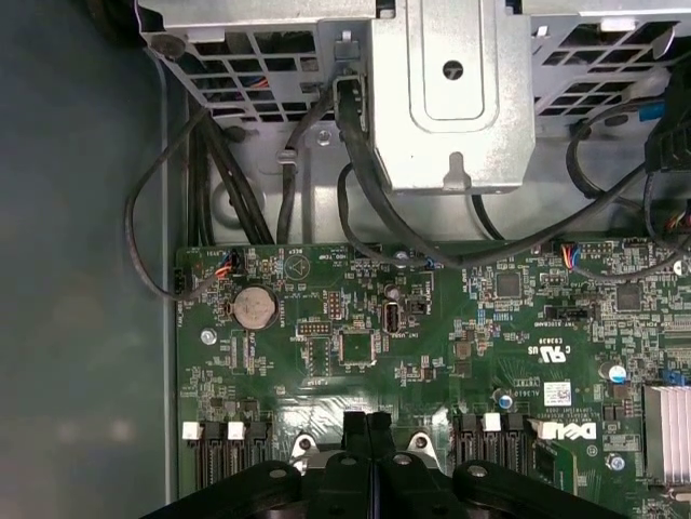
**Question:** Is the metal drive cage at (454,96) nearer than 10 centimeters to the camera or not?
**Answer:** No

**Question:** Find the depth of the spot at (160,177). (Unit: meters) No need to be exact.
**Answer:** Around 0.20 meters.

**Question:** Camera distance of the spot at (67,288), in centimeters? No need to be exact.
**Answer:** Estimated at 13 centimeters.

